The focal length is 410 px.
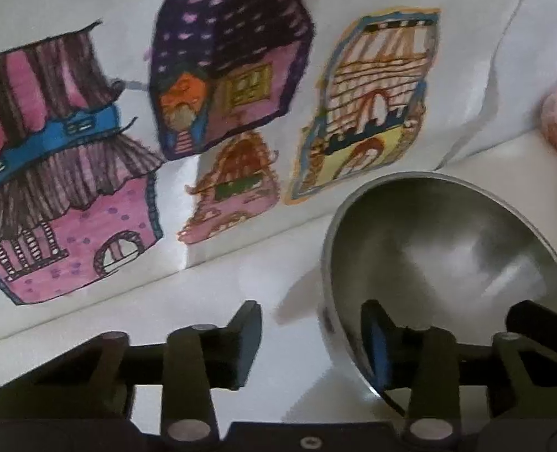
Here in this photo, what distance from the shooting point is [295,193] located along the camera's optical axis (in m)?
0.200

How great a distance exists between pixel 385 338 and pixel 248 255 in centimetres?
11.1

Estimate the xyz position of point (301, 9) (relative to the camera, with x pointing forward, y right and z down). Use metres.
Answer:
(0.124, 0.007, -0.072)

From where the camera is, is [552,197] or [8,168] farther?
[552,197]

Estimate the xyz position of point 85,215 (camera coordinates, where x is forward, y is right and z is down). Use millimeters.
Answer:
(140, -71, -3)

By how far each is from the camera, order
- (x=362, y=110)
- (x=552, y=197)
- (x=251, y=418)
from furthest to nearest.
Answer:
(x=552, y=197) → (x=362, y=110) → (x=251, y=418)

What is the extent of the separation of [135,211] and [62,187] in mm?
34

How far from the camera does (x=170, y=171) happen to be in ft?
0.485

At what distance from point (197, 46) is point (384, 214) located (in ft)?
0.364

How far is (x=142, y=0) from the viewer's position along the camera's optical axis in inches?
3.67

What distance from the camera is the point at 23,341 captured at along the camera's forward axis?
152 mm

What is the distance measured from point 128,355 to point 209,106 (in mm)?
85

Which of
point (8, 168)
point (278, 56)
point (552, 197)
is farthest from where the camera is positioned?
point (552, 197)

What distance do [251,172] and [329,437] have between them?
12.9 cm

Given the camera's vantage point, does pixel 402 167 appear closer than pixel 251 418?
No

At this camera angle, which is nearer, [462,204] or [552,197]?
[462,204]

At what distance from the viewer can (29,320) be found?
6.13 inches

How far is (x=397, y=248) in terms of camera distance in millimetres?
190

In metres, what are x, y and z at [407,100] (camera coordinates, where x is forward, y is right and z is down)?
(0.197, 0.065, -0.064)

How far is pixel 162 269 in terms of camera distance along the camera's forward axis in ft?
0.611

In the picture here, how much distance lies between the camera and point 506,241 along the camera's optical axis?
18.0 centimetres

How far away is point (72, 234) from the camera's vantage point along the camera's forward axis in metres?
0.142
